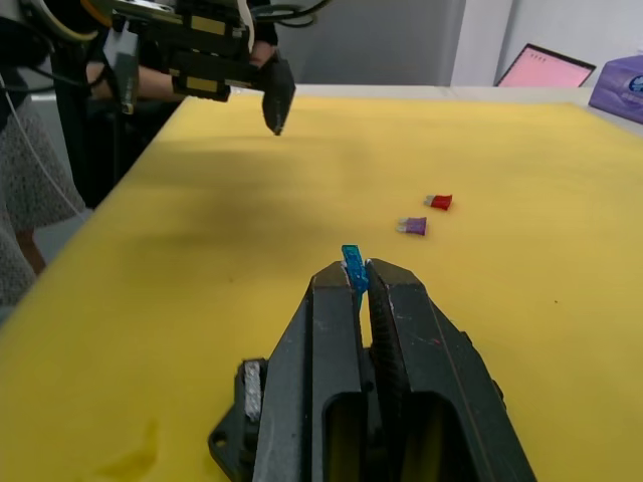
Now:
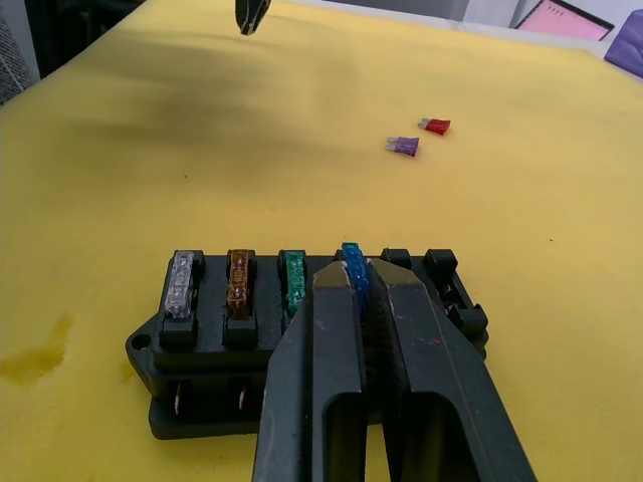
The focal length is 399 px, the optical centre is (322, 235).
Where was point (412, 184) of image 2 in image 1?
[425, 263]
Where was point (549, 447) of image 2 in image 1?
out of view
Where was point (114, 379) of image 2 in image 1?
[199, 472]
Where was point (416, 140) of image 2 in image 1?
[424, 219]
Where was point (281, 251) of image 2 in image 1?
hidden
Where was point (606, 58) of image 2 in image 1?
[590, 104]
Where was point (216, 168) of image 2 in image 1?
[255, 268]
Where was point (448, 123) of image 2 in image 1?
[450, 197]
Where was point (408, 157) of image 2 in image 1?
[418, 236]
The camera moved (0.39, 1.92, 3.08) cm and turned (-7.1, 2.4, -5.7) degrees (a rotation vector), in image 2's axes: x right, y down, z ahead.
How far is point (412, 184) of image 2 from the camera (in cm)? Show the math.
Match in image 1: (425, 263)
Lens distortion: small
With the camera's turn undone = (425, 263) rotated by (7.1, -2.4, 5.7) degrees = (406, 223)
Parallax in y = 223 - 184 = 39 px
Pixels from centre = 223 - 235 = -12 px
Depth = (focal length * move down - pixels from centre * move ahead) / parallax = (399 * 1.92 - (-12) * 3.08) / 39 = (766.08 - (-36.96)) / 39 = 803.04 / 39 = 20.6 cm
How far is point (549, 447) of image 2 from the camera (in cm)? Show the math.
Match in image 1: out of view, so can't triangulate
Depth ~ 10.9 cm
